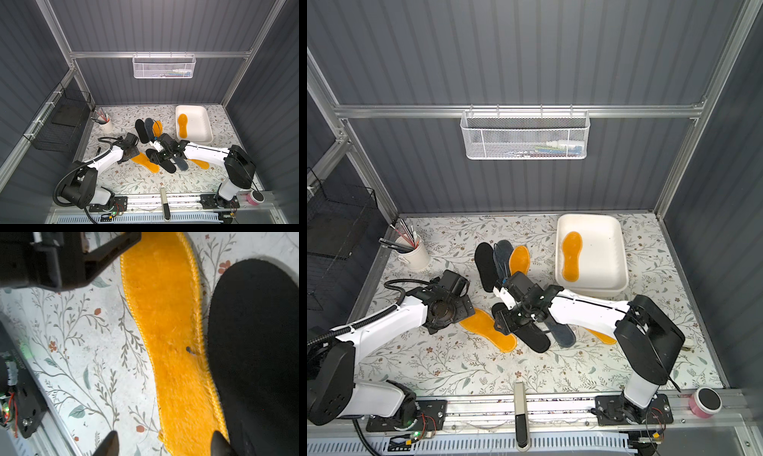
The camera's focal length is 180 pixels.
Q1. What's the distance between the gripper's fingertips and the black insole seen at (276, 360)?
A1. ~9.2 cm

